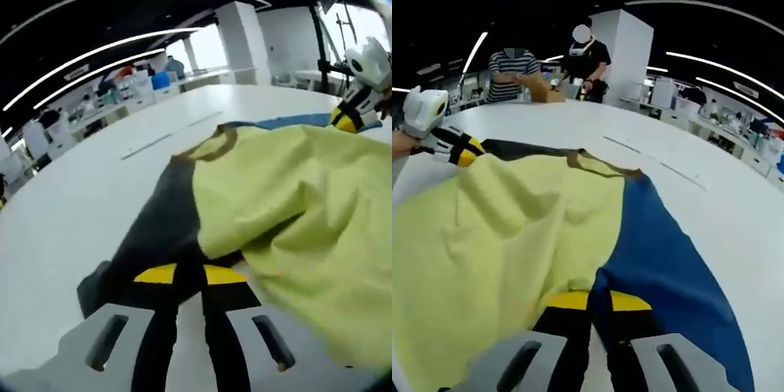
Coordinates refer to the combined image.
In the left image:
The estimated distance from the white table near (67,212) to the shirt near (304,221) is 339 mm.
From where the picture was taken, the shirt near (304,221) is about 106 mm away.
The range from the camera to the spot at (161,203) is 181 mm.
